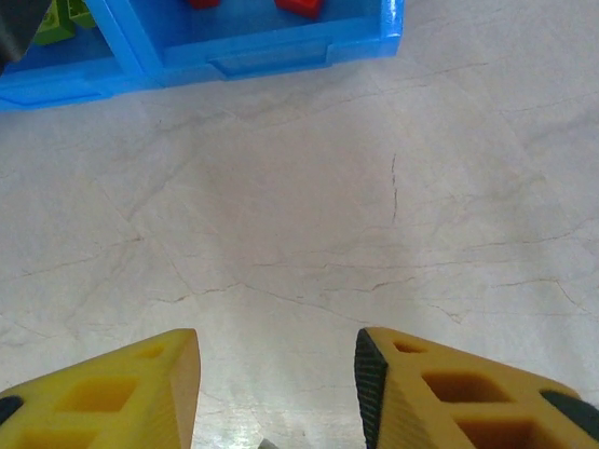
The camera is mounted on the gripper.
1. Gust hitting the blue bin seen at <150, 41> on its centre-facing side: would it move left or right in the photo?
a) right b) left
b) left
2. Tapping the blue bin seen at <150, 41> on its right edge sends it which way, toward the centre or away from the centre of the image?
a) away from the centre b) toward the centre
a) away from the centre
